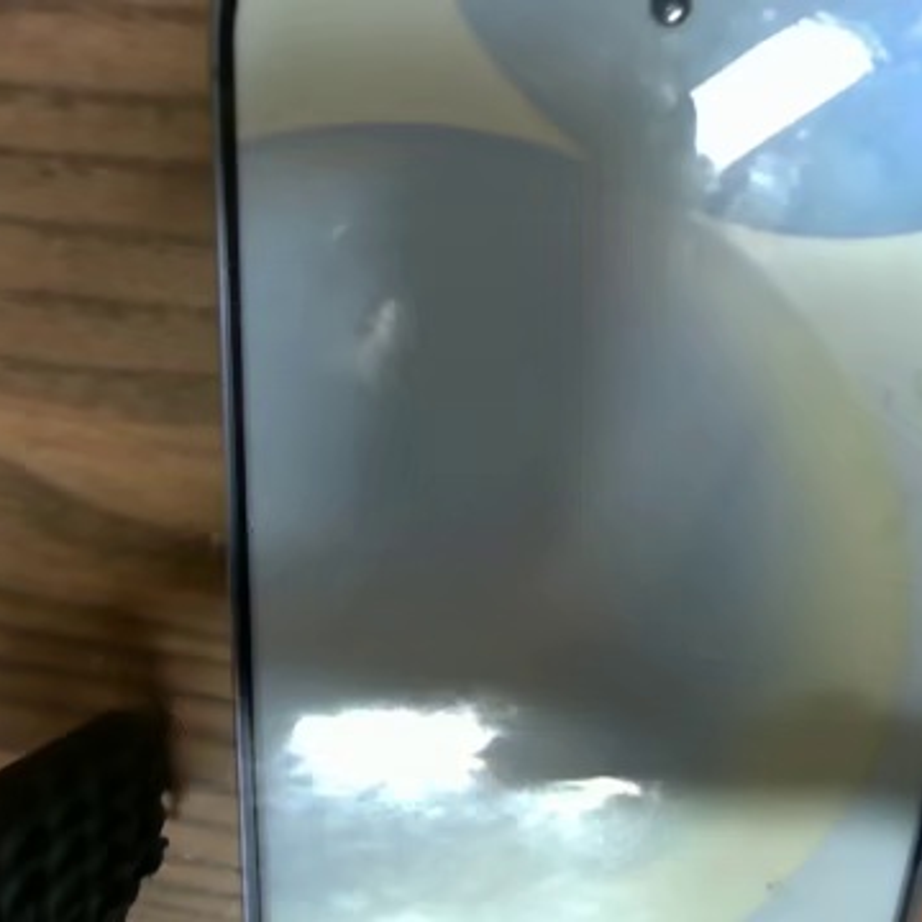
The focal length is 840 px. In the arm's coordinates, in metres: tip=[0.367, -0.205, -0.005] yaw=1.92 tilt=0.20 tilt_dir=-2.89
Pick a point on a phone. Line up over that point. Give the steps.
Phone: at (651, 242)
Going straight down, the gripper lands at: (511, 756)
Error right in the image ≈ 0.013 m
Error up in the image ≈ 0.057 m
Image right, in the arm's axes = (cos(yaw), sin(yaw)) = (cos(1.92), sin(1.92)) = (-0.342, 0.940)
Image up, in the arm's axes = (-sin(yaw), cos(yaw)) = (-0.940, -0.342)
Move = error right * image right + error up * image up = 0.013 * (-0.342, 0.940) + 0.057 * (-0.940, -0.342) = (-0.058, -0.007) m
New position = tip + move = (0.367, -0.205) + (-0.058, -0.007) = (0.309, -0.212) m
Distance to move = sqrt((-0.058)^2 + (-0.007)^2) = 0.058 m
Lined up to begin with (within 0.02 m)? 0.058 >= 0.02, so no
